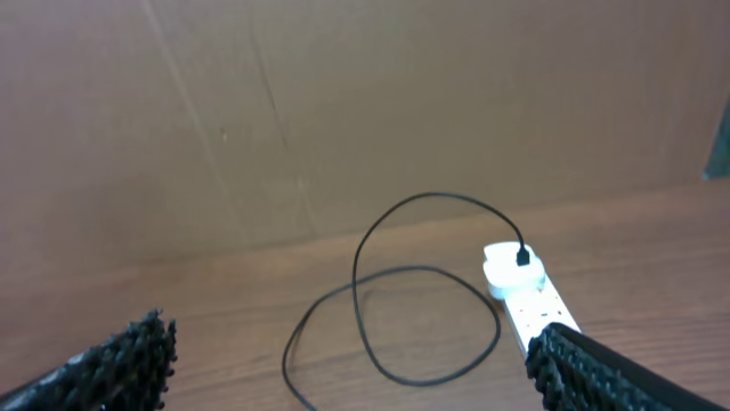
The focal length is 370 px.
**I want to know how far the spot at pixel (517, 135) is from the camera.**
Approximately 23 inches

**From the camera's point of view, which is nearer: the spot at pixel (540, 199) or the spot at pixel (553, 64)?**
The spot at pixel (553, 64)

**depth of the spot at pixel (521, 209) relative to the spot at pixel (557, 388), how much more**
Approximately 21 inches

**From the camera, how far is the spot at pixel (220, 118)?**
Approximately 24 inches

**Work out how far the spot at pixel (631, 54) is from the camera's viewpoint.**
Approximately 20 inches

